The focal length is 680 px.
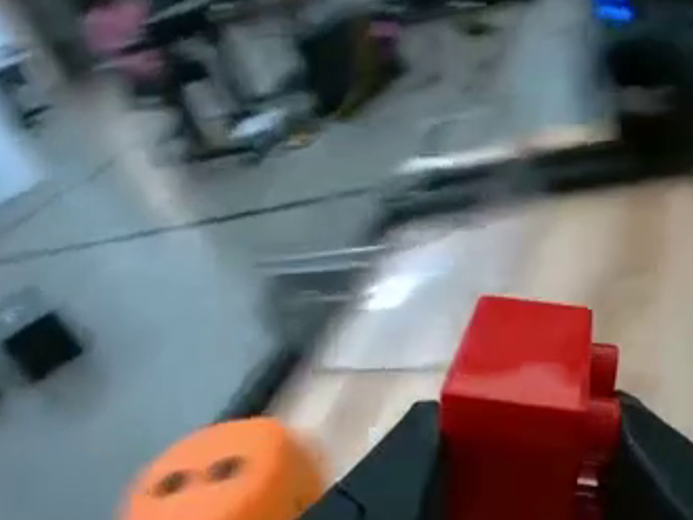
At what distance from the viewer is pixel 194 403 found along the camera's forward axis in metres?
2.232

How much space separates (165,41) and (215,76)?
37.1 cm

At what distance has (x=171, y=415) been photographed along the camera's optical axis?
7.296 ft

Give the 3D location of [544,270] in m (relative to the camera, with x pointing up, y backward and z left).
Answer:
(-0.008, -0.511, -0.153)

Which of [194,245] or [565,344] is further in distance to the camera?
[194,245]

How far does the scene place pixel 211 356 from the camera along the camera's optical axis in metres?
2.450

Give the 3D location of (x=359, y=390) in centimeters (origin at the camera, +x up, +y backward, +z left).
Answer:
(-9.1, -47.7, -1.0)

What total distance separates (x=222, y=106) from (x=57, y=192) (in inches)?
62.15

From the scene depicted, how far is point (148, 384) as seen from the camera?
247.0 cm

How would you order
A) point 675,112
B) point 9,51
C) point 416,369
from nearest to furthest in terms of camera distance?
point 675,112
point 416,369
point 9,51

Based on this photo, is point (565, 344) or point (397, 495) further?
point (565, 344)

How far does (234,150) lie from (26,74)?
61.47 inches

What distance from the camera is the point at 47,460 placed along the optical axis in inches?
90.99

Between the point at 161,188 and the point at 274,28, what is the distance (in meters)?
1.260

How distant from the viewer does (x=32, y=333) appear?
9.390 ft

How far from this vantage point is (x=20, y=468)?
7.640 feet

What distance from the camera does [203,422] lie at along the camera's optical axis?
212.2 cm
